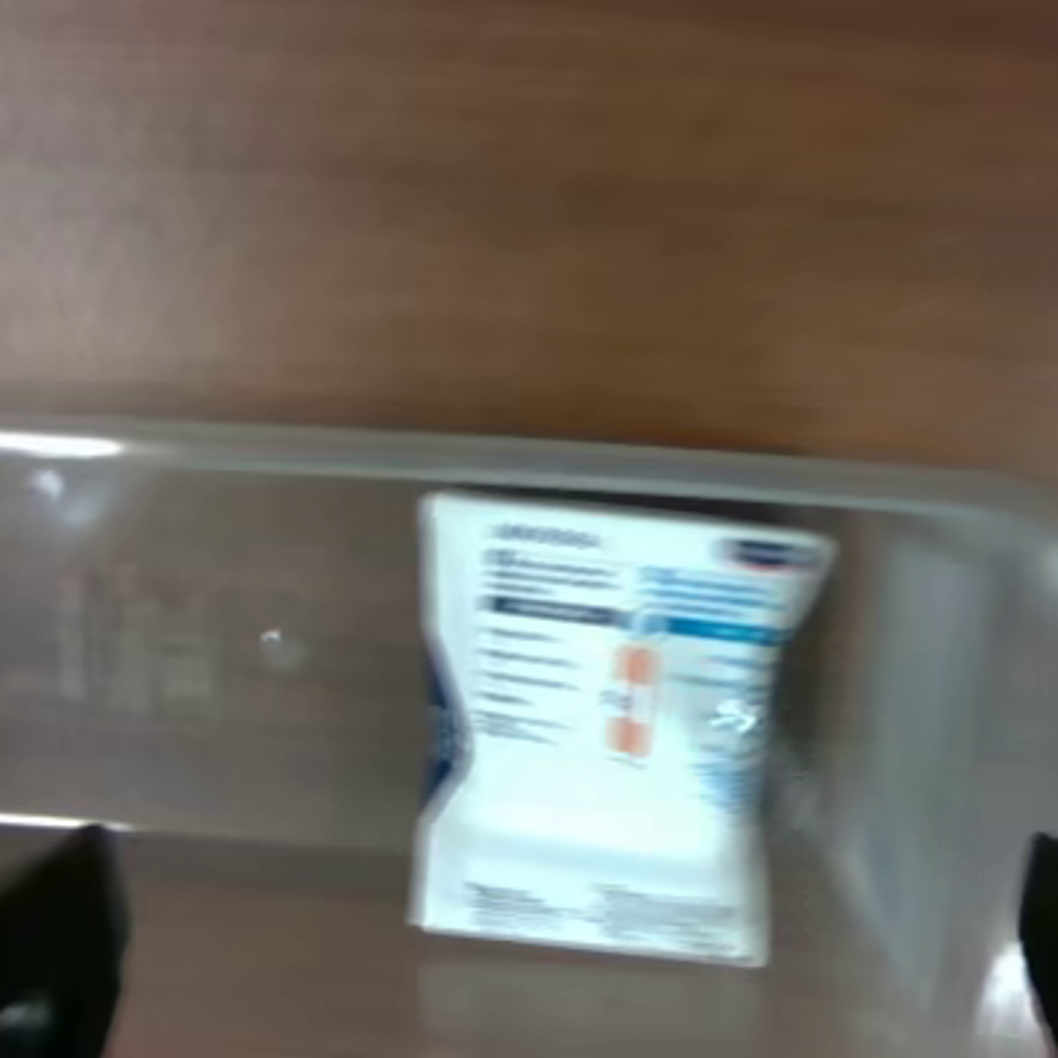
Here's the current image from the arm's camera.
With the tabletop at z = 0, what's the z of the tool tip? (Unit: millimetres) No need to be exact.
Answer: 159 mm
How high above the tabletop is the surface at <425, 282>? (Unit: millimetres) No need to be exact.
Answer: 0 mm
